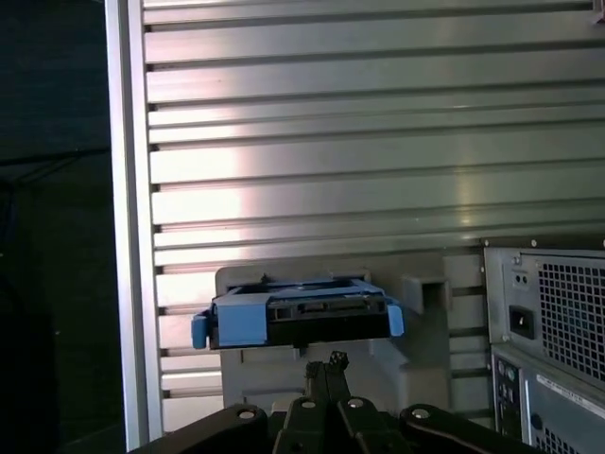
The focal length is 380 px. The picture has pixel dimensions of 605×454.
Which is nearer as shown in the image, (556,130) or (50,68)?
(556,130)

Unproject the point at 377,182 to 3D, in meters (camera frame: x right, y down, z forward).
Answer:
(0.073, -0.048, 0.364)

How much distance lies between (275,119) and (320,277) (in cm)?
15.9

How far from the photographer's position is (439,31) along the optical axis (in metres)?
0.368

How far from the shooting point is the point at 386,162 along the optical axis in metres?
0.365

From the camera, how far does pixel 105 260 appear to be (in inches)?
45.61

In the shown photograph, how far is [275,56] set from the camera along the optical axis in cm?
36.6

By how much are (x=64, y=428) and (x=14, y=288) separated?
0.461 m

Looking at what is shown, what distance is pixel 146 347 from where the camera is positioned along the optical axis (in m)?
0.356

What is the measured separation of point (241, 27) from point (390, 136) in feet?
0.597

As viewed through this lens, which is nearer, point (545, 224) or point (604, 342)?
point (604, 342)

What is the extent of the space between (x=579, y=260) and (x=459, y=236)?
120mm

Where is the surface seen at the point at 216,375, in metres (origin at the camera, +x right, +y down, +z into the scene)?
(-0.082, 0.137, 0.355)

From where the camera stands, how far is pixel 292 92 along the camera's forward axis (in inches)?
14.37

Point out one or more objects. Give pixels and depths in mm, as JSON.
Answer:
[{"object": "blue bracket", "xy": [241, 323], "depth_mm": 202}]

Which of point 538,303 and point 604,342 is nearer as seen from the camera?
point 604,342

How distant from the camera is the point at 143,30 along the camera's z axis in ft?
1.202

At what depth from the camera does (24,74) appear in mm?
1215
